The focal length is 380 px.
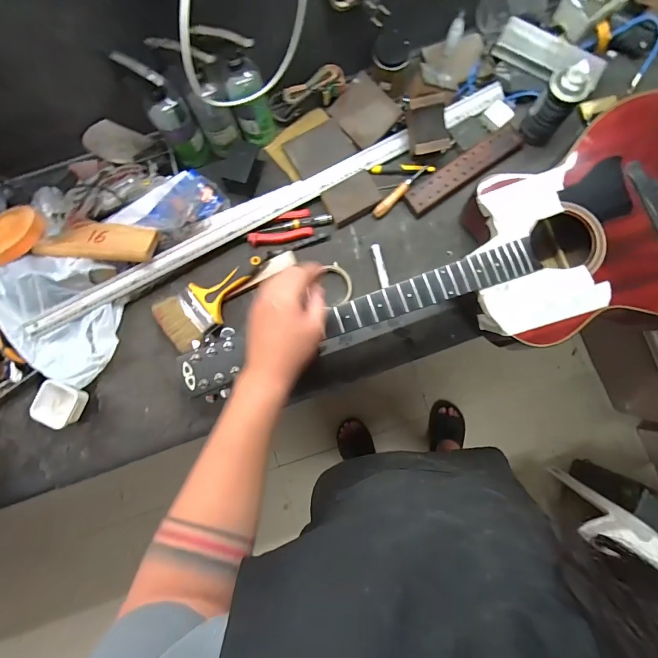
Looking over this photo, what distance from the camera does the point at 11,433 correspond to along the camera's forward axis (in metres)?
0.743

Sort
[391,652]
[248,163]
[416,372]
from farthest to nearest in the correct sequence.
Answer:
[416,372] → [248,163] → [391,652]

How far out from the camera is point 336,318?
59.7 centimetres

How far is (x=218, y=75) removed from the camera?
619mm

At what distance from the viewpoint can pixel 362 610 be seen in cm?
21.0

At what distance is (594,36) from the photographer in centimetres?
73.2

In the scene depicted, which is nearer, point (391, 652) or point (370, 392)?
point (391, 652)

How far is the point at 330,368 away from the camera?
0.705 m

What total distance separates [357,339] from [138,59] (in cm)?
55.3

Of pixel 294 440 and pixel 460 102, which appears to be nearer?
pixel 460 102

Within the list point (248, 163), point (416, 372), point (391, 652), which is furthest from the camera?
point (416, 372)

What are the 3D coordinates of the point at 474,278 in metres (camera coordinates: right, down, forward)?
(0.229, -0.079, 0.595)

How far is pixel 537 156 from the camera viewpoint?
2.388 ft

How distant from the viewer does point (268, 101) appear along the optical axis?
0.725 meters

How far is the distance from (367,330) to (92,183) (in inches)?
21.83

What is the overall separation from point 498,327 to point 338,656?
0.514m

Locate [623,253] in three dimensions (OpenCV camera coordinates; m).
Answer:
(0.493, -0.126, 0.633)

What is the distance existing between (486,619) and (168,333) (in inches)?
25.53

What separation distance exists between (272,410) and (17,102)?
0.656m

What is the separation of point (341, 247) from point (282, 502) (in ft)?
3.363

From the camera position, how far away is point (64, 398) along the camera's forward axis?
720mm

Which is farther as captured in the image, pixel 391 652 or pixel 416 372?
pixel 416 372

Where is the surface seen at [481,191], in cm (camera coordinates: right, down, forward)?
(25.1, -22.7, 62.4)
